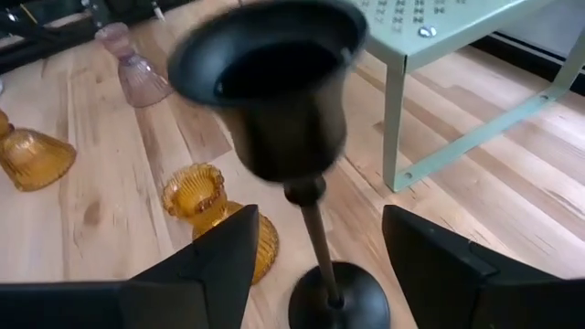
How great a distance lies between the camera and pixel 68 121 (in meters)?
0.41

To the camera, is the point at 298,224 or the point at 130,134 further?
the point at 130,134

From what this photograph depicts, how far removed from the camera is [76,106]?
0.44m

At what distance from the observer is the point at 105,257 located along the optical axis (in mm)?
267

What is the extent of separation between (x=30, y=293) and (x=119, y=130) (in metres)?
0.41

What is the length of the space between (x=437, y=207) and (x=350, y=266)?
9.4cm

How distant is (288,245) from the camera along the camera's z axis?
9.93 inches

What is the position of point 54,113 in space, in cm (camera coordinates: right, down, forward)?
(-36.6, -7.7, 43.3)

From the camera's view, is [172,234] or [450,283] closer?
[450,283]

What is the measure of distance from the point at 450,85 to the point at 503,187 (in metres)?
0.14

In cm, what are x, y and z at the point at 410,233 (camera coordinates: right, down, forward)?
(3.1, 1.9, 8.4)

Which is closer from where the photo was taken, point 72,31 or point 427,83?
point 427,83

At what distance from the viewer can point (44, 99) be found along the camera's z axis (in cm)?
46.5

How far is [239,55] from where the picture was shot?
61 millimetres

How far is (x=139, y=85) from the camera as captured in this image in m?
0.40

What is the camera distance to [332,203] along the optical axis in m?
0.27

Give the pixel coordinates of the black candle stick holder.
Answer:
[273, 91]

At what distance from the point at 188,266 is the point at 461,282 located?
59mm
